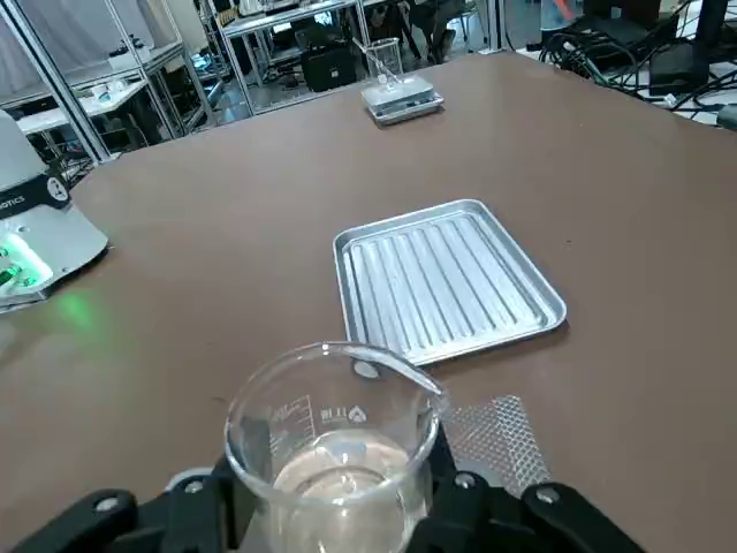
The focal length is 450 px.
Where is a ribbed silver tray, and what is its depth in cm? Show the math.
Pixel: (439, 285)
Endpoints: (343, 308), (529, 259)
Span in the image = √((529 - 343)² + (308 - 259)²) = 192 px
True span ≈ 19.7 cm
Distance from the camera = focal length · true span / span in the image = 450 · 19.7 / 192 = 46.2 cm
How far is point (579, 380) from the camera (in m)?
0.347
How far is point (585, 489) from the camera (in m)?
0.283
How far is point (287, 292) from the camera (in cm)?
53.0
